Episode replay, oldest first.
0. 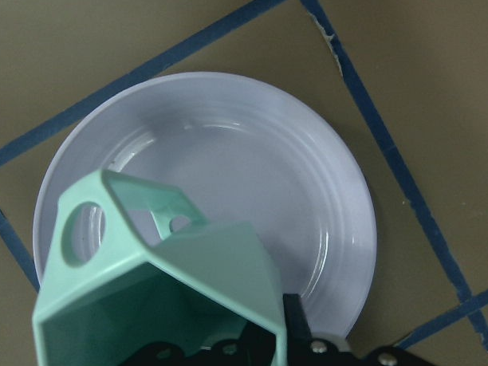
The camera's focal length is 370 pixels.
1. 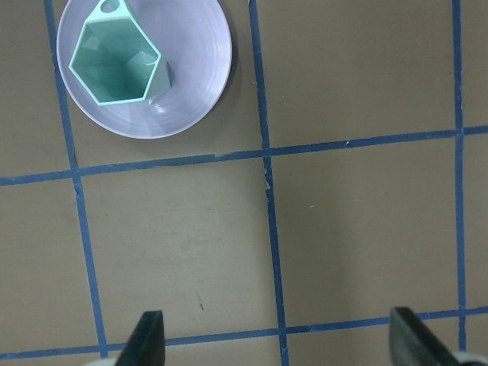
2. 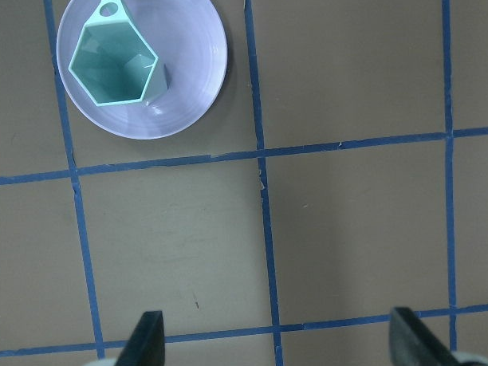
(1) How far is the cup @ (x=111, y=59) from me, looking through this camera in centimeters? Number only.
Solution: 43.0
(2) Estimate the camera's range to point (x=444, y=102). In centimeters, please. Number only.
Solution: 46.6
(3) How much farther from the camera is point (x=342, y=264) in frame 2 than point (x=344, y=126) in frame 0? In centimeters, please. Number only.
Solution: 26.5
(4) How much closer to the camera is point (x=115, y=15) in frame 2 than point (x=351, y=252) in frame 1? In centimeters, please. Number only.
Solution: 12.4
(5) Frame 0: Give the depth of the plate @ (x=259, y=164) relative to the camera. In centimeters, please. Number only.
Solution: 22.8
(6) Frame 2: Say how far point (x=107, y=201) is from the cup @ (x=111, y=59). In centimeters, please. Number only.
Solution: 17.7
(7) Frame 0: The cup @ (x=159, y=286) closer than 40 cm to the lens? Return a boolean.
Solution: True
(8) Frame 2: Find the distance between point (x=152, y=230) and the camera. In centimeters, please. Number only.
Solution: 48.7
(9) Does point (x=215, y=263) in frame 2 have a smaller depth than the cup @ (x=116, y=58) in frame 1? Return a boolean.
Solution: False
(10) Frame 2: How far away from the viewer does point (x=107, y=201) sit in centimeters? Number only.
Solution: 48.2
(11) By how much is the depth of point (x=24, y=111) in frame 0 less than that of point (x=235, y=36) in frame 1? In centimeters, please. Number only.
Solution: 22.0
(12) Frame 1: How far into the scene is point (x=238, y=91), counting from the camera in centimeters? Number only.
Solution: 45.5
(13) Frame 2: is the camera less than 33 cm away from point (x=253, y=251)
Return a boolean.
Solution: False
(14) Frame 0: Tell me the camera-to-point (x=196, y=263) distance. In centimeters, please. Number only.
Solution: 13.6
